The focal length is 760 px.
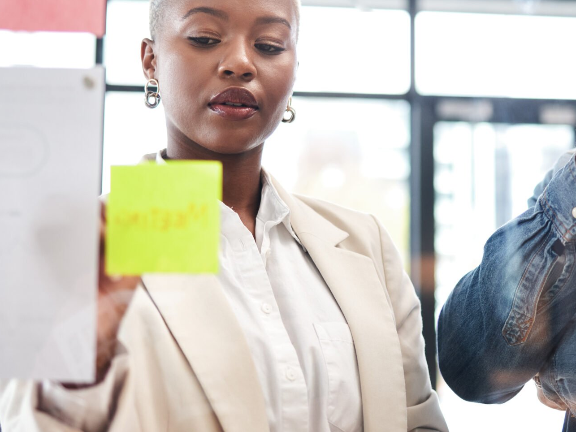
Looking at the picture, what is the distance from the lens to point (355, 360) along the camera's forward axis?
102 cm

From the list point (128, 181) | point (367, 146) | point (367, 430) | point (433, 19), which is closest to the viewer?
point (128, 181)

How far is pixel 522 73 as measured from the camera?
5.33 ft

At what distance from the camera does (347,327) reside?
104 cm

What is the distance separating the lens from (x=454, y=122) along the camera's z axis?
2486 mm

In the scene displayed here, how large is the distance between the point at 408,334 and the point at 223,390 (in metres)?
0.33

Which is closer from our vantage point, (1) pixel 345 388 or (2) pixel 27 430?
(2) pixel 27 430

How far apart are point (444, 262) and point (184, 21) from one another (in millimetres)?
1334

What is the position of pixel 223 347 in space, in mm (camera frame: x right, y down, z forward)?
(-76, 154, 916)

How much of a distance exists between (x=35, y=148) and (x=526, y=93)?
1361 millimetres

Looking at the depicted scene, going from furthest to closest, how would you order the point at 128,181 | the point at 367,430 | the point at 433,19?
the point at 433,19
the point at 367,430
the point at 128,181

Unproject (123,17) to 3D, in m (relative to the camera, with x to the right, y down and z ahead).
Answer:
(-0.21, -0.25, 0.95)

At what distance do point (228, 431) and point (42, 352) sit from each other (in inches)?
10.0

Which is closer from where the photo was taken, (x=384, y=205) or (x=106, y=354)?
(x=106, y=354)

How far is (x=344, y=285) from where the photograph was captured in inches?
42.2

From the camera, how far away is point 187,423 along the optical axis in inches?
35.1

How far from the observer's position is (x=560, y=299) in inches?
35.2

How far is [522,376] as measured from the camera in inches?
36.7

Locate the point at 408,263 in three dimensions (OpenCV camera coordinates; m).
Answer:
(0.40, 0.16, 2.50)

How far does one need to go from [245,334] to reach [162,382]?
0.12m

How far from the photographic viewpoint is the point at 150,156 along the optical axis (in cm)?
98

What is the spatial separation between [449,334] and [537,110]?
1.18 m

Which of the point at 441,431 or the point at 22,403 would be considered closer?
the point at 22,403
